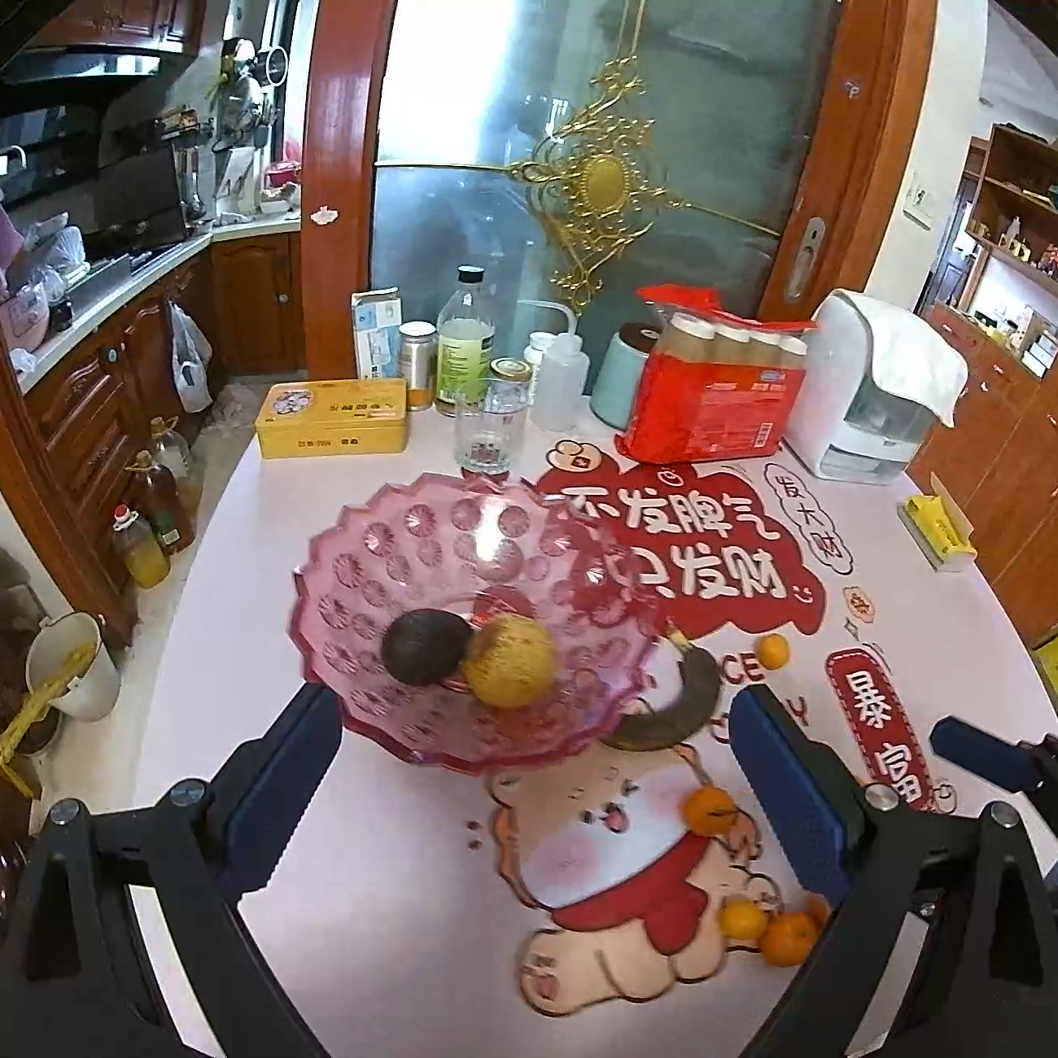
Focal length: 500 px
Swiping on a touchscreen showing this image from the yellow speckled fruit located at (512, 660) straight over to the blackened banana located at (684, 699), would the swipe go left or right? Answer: right
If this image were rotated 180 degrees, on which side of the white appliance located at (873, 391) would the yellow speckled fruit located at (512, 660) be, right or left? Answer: right
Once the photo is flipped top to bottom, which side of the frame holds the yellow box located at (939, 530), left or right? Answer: right
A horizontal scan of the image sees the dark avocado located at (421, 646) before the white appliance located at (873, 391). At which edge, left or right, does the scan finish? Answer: right
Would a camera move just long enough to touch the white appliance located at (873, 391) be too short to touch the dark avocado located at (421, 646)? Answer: no
